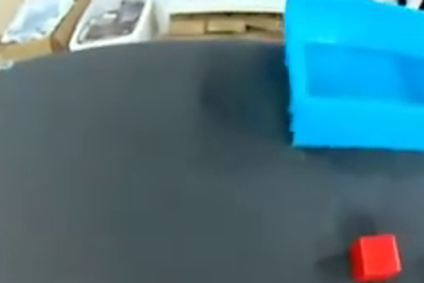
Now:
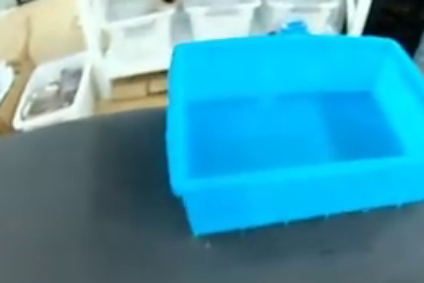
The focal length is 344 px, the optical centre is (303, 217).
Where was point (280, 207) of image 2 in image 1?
[365, 132]
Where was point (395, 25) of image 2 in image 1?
out of view
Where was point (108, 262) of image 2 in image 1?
[212, 156]
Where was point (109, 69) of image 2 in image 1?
[170, 4]
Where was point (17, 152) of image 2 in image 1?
[117, 59]
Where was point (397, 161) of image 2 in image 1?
out of view
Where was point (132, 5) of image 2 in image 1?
out of view
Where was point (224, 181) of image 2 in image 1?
[335, 101]
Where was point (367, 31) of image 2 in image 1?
out of view
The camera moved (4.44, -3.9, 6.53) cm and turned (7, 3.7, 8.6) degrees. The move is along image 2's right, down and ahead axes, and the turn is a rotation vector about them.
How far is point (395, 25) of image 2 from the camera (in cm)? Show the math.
In image 1: out of view, so can't triangulate
Depth by eye ≈ 146.4 cm
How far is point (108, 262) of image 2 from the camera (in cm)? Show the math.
In image 1: (212, 156)
Lens distortion: too large to triangulate
Depth by eye ≈ 23.3 cm
